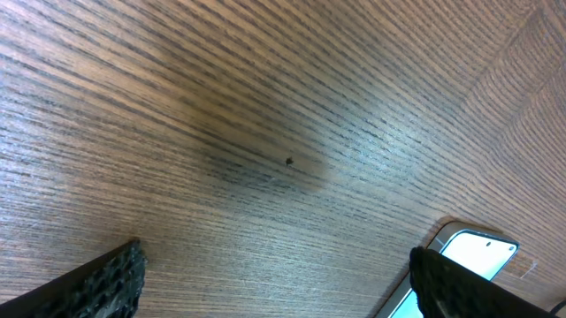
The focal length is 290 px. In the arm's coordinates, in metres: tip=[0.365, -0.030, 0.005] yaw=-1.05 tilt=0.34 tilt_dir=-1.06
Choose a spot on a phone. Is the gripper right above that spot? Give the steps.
Phone: pixel (478, 247)
Going straight down, the gripper lands at: (264, 226)
Offset right in the image ≈ 0.123 m
Offset up in the image ≈ -0.043 m
Image right, in the arm's axes = (cos(yaw), sin(yaw)) = (cos(-1.05), sin(-1.05)) = (0.498, -0.867)
Image up, in the arm's axes = (-sin(yaw), cos(yaw)) = (0.867, 0.498)
Move = offset right * image right + offset up * image up = 0.123 * (0.498, -0.867) + (-0.043) * (0.867, 0.498) = (0.024, -0.128) m
New position = tip + move = (0.365, -0.030) + (0.024, -0.128) = (0.389, -0.158) m
Distance to move = sqrt(0.024^2 + (-0.128)^2) = 0.130 m
Lined up (within 0.02 m)? 0.130 >= 0.02, so no
